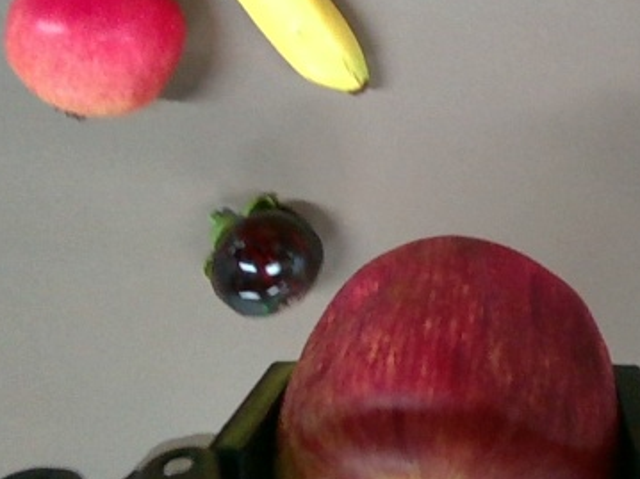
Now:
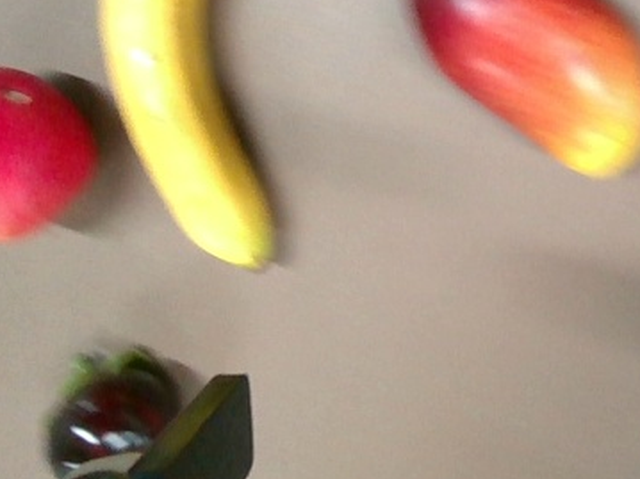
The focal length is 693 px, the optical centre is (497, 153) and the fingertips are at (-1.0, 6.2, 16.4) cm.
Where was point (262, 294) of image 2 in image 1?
[365, 120]
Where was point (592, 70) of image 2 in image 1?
out of view
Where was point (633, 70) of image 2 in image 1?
out of view
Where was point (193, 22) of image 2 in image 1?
out of view
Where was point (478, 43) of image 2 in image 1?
out of view
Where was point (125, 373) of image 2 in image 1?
[259, 212]
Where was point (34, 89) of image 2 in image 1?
out of view
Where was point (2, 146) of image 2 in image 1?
[110, 18]
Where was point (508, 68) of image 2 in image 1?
out of view
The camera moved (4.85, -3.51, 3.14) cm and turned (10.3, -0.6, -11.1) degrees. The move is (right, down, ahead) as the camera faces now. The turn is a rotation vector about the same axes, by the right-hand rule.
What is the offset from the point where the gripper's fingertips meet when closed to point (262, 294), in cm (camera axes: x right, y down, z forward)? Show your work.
Same point in image 1: (365, 120)
Lens distortion: small
Corrected for the turn = (365, 120) rotated by (-10.3, 0.6, 11.1) degrees = (369, 220)
Parallax in x = 369 − 262 = 107 px
Pixels from centre = 369 − 497 = -128 px
Depth = (focal length × move right − pixels from centre × move ahead) / parallax = (693 × 4.85 − (-128) × 3.14) / 107 = (3361.05 − (-401.92)) / 107 = 3762.97 / 107 = 35.2 cm
Right of the camera = (x − centre x) × depth / focal length = (262 − 497) × 35.2 / 693 = -11.9 cm
Down from the camera = (y − centre y) × depth / focal length = (294 − 153) × 35.2 / 693 = 7.2 cm
From the fingertips = (right, down, depth) − fingertips = (-11.9, 7.2, 35.2) − (-1.0, 6.2, 16.4) = (-10.9, 1.0, 18.8) cm
If I closed now, would that point be between the fingertips? no
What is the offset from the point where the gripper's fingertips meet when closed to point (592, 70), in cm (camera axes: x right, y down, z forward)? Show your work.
Same point in image 1: out of view, so can't triangulate
Depth ≈ 25.4 cm
Right of the camera = (x − centre x) × depth / focal length = (592 − 497) × 25.4 / 693 = 3.5 cm
Down from the camera = (y − centre y) × depth / focal length = (70 − 153) × 25.4 / 693 = -3.0 cm
From the fingertips = (right, down, depth) − fingertips = (3.5, -3.0, 25.4) − (-1.0, 6.2, 16.4) = (4.5, -9.2, 9.0) cm
If I closed now, would that point be between the fingertips? no
